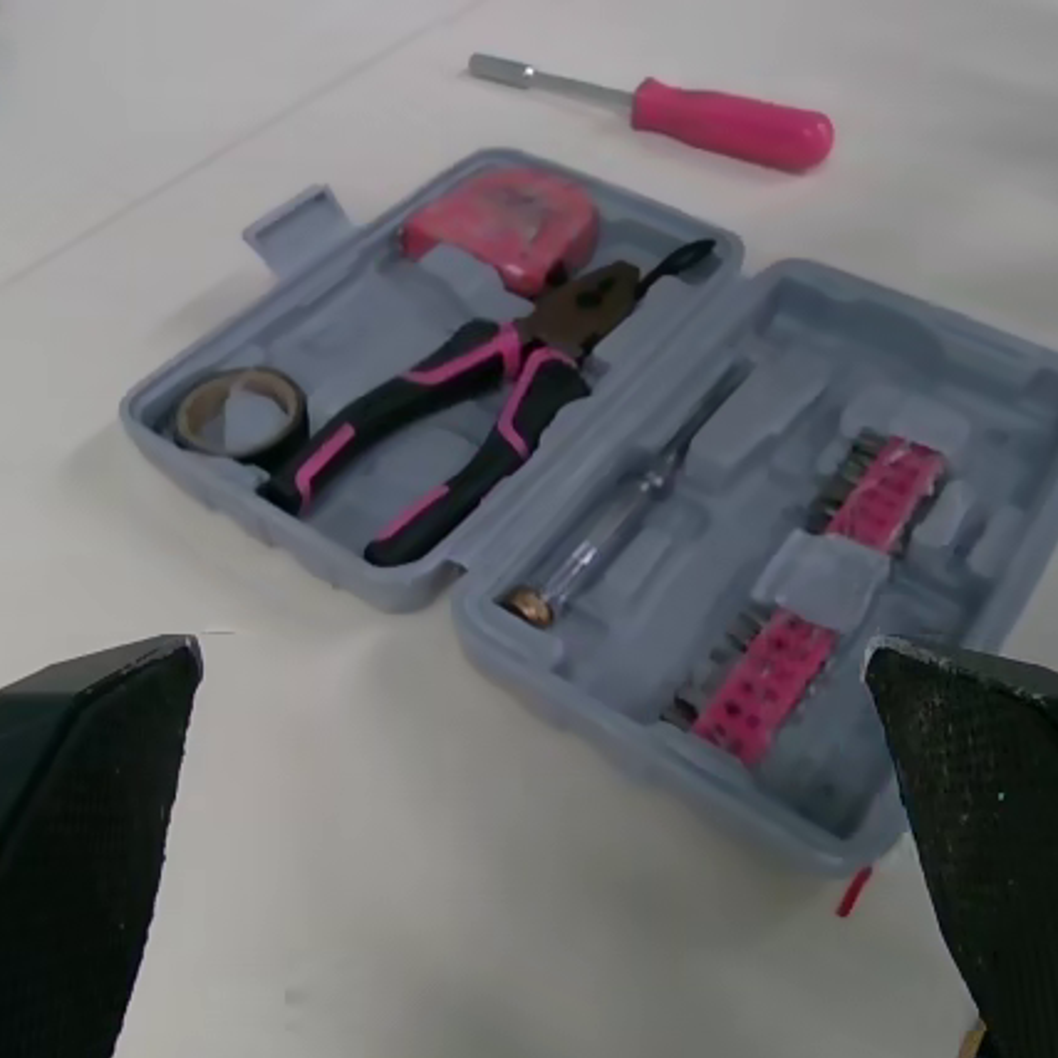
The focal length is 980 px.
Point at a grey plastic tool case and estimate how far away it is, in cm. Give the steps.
Location: (853, 358)
Edge pixels: (249, 241), (998, 644)
Apparent size = sqrt((998 - 249)^2 + (644 - 241)^2) = 851 px
Actual size: about 26.3 cm
Depth = focal length * actual size / apparent size = 980 * 26.3 / 851 = 30.3 cm
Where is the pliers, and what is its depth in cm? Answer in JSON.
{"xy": [533, 353], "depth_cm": 31.6}
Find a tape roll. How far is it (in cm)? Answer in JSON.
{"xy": [204, 427], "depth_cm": 30.9}
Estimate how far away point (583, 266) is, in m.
0.361
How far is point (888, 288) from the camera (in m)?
0.330
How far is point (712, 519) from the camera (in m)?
0.285
